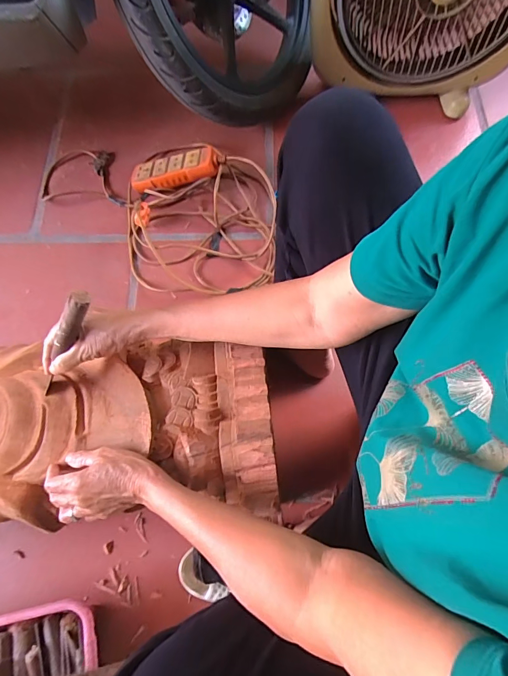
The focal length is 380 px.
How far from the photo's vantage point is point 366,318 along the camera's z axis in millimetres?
361

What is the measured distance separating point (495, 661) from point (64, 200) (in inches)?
37.34

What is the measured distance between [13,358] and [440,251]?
56.0 cm

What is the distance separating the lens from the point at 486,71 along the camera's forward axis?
88.1cm

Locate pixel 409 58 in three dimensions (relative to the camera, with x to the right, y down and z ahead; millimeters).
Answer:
(359, -645, 876)

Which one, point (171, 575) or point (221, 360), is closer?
point (221, 360)

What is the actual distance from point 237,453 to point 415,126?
36.32 inches

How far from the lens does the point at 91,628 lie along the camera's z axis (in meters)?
0.51

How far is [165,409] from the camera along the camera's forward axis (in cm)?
50.5

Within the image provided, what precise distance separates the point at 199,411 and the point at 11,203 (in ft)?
2.40

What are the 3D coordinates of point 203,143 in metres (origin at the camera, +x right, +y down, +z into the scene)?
(-0.113, -0.434, 0.846)

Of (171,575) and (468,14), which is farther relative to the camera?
(468,14)

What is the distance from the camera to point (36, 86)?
88.9 centimetres

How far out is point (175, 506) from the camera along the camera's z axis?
1.301 ft

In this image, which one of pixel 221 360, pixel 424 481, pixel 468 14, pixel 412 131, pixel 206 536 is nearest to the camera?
pixel 424 481

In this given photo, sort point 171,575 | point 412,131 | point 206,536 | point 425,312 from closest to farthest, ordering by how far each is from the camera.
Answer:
1. point 425,312
2. point 206,536
3. point 171,575
4. point 412,131

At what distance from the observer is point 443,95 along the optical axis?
0.93 meters

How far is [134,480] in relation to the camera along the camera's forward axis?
0.43 meters

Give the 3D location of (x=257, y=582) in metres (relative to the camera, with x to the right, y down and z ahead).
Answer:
(0.003, 0.204, 0.315)

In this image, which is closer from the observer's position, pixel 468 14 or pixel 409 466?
pixel 409 466

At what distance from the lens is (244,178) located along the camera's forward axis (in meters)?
0.85

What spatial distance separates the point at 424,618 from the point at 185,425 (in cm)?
32.8

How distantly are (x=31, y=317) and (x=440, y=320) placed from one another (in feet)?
2.43
